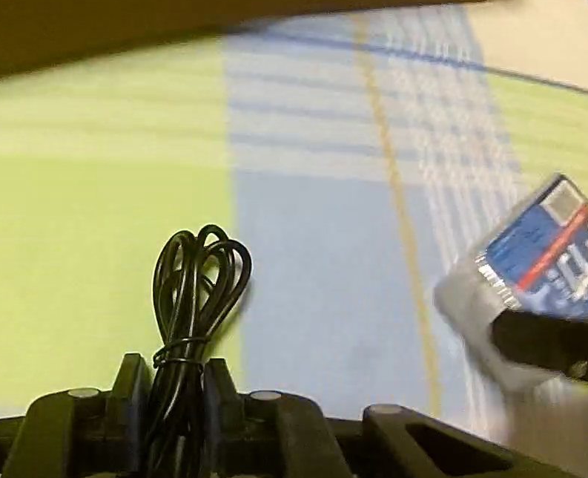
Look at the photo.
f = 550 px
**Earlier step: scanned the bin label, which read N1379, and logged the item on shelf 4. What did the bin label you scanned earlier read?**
The bin label read N1379.

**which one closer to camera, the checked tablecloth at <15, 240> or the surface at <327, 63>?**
The checked tablecloth at <15, 240>.

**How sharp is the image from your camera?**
Somewhat blurry and soft.

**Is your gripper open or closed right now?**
Your gripper is closed on a bundle of black cable.

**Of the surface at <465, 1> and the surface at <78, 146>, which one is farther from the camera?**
The surface at <465, 1>.

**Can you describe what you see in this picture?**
A black gripper holds a tied bundle of black cable over a green, blue and white patterned cloth, with a blue, red and silver-grey package off to the right.

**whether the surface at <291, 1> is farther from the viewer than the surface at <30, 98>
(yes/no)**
Yes.

